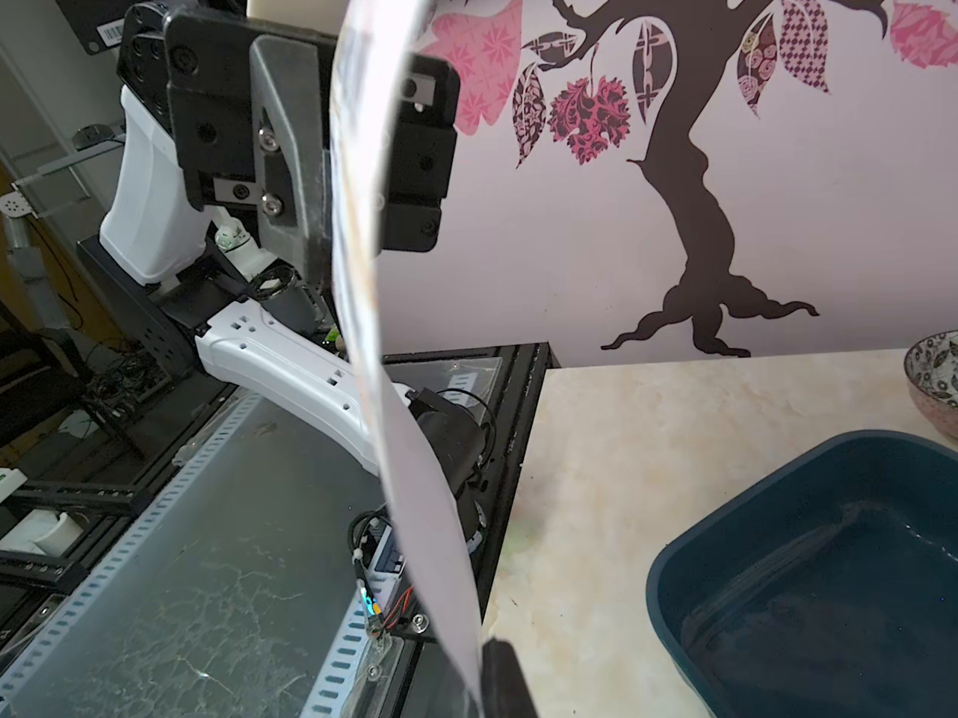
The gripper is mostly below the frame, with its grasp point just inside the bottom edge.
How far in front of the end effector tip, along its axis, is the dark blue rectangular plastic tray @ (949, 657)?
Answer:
15.4 centimetres.
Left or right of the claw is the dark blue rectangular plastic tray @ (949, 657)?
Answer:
Right.
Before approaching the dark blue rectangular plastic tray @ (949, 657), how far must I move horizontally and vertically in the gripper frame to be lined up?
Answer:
Right: 29.6 centimetres, down: 19.6 centimetres.
